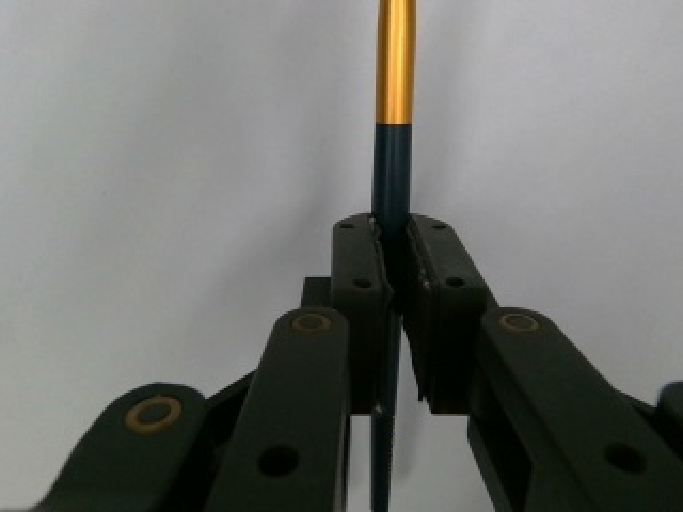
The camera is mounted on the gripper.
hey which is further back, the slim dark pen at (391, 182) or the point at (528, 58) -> The point at (528, 58) is more distant.
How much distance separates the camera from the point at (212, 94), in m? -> 0.123 m.
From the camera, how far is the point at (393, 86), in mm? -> The camera is 85 mm from the point at (393, 86).
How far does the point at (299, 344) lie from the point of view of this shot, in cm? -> Approximately 6.7 cm.
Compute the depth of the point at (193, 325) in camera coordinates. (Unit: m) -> The depth is 0.136 m.
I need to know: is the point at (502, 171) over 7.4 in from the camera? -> no
